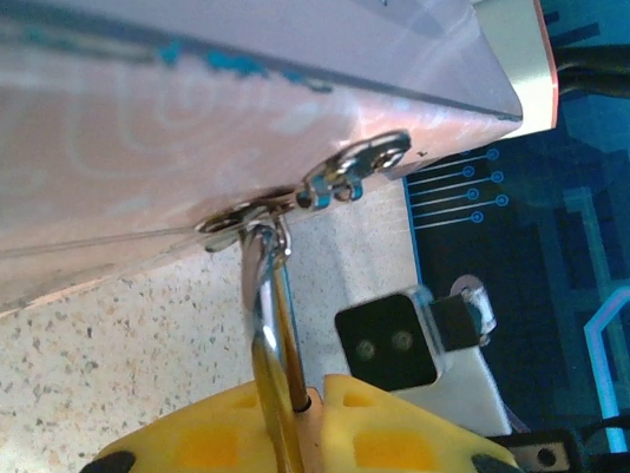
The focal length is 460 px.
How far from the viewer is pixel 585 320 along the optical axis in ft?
2.08

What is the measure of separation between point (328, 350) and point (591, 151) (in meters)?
0.53

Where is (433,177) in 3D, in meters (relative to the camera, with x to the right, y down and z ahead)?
(0.190, -0.095, 0.748)

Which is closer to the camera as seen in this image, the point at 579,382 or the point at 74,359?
the point at 74,359

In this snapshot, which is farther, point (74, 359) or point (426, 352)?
point (426, 352)

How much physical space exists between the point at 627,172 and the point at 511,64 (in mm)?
295

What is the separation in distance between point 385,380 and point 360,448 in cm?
14.1

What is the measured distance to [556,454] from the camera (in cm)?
16.7

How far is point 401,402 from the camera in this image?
0.08 meters

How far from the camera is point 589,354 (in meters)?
0.63

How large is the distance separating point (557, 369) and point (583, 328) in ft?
0.22

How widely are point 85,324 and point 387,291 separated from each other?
1.276 feet

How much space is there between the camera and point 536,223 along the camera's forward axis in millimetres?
675

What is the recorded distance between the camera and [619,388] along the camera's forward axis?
2.000 feet

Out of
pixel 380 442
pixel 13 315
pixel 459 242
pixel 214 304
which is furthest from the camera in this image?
pixel 459 242

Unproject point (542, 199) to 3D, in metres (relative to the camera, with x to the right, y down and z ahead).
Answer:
(0.329, -0.053, 0.677)

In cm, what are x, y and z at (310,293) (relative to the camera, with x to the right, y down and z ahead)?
(-0.3, 4.1, 33.5)

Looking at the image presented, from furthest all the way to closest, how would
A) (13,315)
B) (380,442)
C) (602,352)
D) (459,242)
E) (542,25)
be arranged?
(459,242) > (602,352) > (542,25) > (13,315) > (380,442)

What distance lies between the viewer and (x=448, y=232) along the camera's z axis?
28.59 inches

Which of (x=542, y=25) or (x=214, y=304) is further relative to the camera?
(x=542, y=25)

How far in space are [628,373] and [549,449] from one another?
55.4 cm

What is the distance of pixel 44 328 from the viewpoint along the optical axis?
0.15 m

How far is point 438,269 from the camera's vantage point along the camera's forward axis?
72.6cm
